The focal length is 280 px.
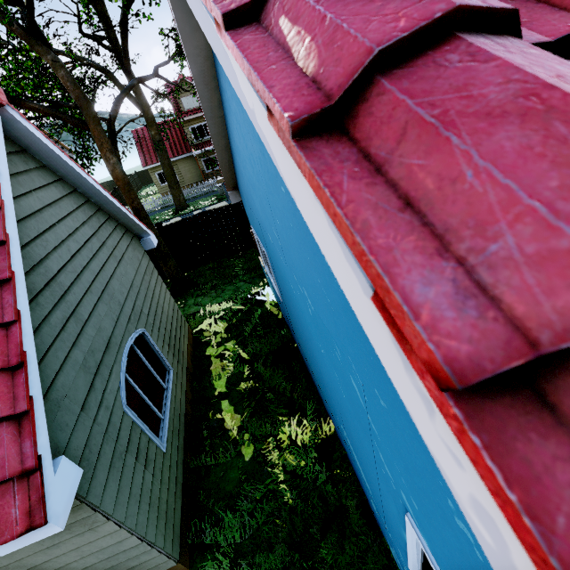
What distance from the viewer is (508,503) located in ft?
0.93

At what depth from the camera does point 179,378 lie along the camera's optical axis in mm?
6852

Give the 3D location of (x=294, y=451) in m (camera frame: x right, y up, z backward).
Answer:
(0.18, -3.13, -5.38)

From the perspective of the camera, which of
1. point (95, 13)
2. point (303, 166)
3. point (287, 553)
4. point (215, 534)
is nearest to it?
point (303, 166)

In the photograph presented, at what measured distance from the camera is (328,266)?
70.6 inches

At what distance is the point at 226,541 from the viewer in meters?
4.64

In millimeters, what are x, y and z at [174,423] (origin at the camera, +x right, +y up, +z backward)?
(-2226, -2781, -5723)

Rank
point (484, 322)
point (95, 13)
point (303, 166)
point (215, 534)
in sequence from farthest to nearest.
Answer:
point (95, 13) > point (215, 534) > point (303, 166) > point (484, 322)

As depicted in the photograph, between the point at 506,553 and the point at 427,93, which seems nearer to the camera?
the point at 506,553

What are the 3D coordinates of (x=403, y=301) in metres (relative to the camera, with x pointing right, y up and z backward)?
(0.14, -0.02, -0.35)

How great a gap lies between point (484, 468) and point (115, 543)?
5.01 meters

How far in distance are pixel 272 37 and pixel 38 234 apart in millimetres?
4621

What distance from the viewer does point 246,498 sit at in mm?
5090

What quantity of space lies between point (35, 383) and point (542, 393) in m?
3.56

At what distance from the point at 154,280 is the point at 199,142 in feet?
85.2

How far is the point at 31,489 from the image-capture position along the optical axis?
2.31 meters

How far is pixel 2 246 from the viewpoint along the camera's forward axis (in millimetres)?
2861

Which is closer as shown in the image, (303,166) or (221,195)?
(303,166)

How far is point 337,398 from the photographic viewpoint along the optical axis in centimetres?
366

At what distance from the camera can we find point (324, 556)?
407cm

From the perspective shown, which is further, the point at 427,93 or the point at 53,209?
the point at 53,209

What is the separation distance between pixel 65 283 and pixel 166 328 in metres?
3.36

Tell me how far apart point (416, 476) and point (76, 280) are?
4904 millimetres
